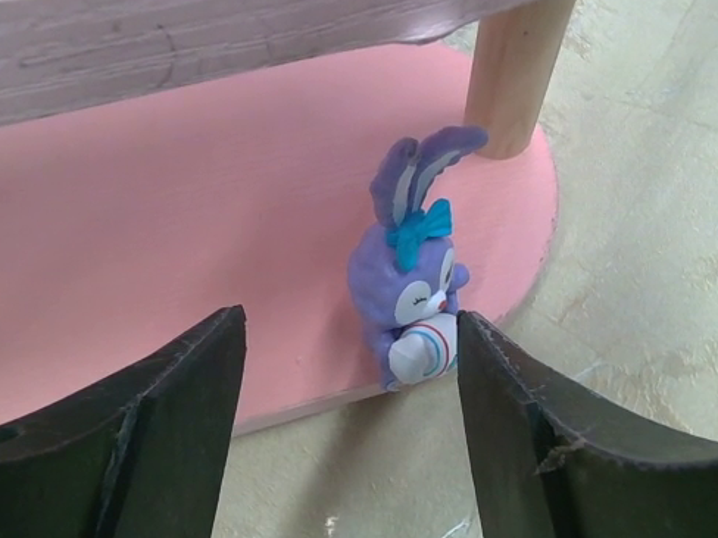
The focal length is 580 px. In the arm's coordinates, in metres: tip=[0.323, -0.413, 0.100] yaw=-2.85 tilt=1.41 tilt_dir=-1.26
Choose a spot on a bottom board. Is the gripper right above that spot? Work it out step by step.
Bottom board: pixel (69, 240)
Where the gripper would land: (366, 393)
Offset right in the image ≈ -0.119 m
Offset up in the image ≈ 0.060 m
Image right, in the arm's axes = (cos(yaw), sin(yaw)) = (cos(-2.85), sin(-2.85)) = (-0.958, -0.287)
Image up, in the arm's axes = (-sin(yaw), cos(yaw)) = (0.287, -0.958)
Move = offset right × image right + offset up × image up = -0.119 × (-0.958, -0.287) + 0.060 × (0.287, -0.958) = (0.131, -0.023) m
Goal = tip + move = (0.323, -0.413) + (0.131, -0.023) = (0.454, -0.436) m
Distance to move = √(0.131² + (-0.023)²) = 0.133 m
Lined up (within 0.02 m)? 0.133 ≥ 0.02, so no
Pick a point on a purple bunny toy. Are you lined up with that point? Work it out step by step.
Purple bunny toy: pixel (406, 277)
Where the gripper would land: (366, 393)
Offset right in the image ≈ 0.015 m
Offset up in the image ≈ 0.014 m
Image right, in the arm's axes = (cos(yaw), sin(yaw)) = (cos(-2.85), sin(-2.85)) = (-0.958, -0.287)
Image up, in the arm's axes = (-sin(yaw), cos(yaw)) = (0.287, -0.958)
Move = offset right × image right + offset up × image up = 0.015 × (-0.958, -0.287) + 0.014 × (0.287, -0.958) = (-0.010, -0.018) m
Goal = tip + move = (0.323, -0.413) + (-0.010, -0.018) = (0.313, -0.431) m
Distance to move = √((-0.010)² + (-0.018)²) = 0.021 m
Lined up (within 0.02 m)? 0.021 ≥ 0.02, so no
